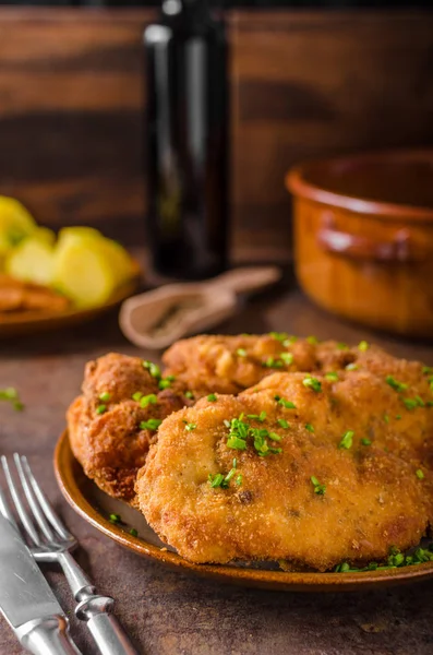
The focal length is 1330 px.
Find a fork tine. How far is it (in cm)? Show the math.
Location: (45, 502)
Edges: (21, 457), (65, 538)
Apparent span = sqrt((65 - 21)^2 + (538 - 457)^2) = 92 px
Real span ≈ 4.1 cm
Depth = focal length * real span / apparent span = 1330 * 4.1 / 92 = 59.3 cm
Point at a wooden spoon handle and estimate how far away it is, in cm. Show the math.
Location: (247, 278)
Edges: (205, 284), (280, 274)
Apparent span = sqrt((280 - 205)^2 + (284 - 274)^2) = 76 px
Real span ≈ 5.1 cm
Depth = focal length * real span / apparent span = 1330 * 5.1 / 76 = 89.2 cm
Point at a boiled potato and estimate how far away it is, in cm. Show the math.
Location: (99, 248)
Edges: (63, 228), (132, 271)
Apparent span = sqrt((132 - 63)^2 + (271 - 228)^2) = 81 px
Real span ≈ 5.2 cm
Depth = focal length * real span / apparent span = 1330 * 5.2 / 81 = 85.4 cm
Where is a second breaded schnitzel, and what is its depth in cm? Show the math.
Location: (267, 358)
Edges: (163, 360), (416, 362)
Apparent span = sqrt((416 - 163)^2 + (362 - 360)^2) = 253 px
Real span ≈ 11.8 cm
Depth = focal length * real span / apparent span = 1330 * 11.8 / 253 = 62.0 cm
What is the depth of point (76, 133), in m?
1.01
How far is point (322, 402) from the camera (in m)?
0.57
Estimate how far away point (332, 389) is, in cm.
57.9
